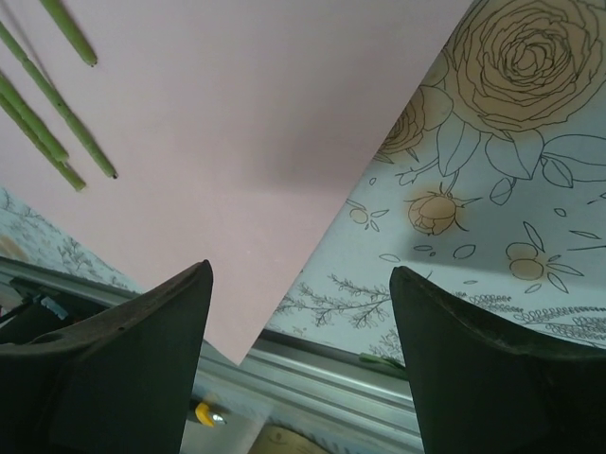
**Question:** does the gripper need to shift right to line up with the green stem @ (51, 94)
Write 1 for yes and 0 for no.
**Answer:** 0

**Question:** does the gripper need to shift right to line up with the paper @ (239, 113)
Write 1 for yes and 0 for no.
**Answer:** 0

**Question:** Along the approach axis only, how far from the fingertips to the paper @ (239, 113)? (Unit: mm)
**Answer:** 48

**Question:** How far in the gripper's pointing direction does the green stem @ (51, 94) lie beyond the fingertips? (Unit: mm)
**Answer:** 96

